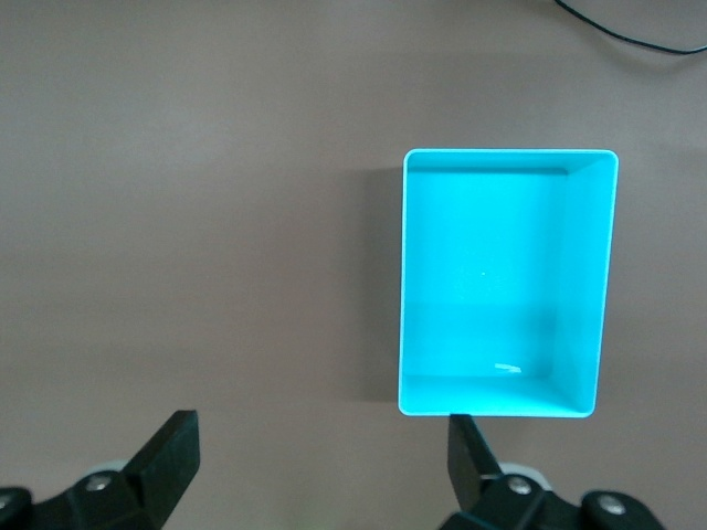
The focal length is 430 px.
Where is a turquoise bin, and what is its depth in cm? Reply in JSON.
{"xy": [506, 226], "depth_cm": 58.8}
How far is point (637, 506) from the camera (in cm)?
9.4
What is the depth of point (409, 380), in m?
0.615
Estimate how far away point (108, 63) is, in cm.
56.8
